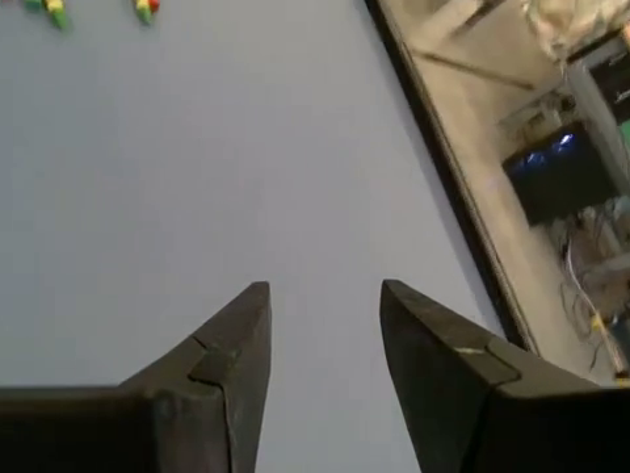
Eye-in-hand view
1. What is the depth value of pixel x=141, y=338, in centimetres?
21.0
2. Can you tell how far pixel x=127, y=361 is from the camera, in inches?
7.9
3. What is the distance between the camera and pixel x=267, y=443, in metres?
0.231
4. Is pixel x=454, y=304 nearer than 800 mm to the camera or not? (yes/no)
yes
